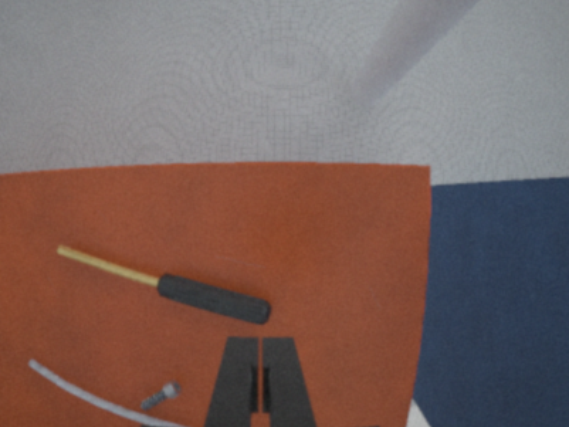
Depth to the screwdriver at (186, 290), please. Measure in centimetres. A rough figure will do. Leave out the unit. 20
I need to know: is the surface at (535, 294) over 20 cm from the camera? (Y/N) Y
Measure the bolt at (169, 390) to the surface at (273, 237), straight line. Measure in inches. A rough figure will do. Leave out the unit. 5
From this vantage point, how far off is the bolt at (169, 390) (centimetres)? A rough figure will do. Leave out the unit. 21
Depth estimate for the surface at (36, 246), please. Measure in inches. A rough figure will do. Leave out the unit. 9
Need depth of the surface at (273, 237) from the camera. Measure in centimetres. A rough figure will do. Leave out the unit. 22
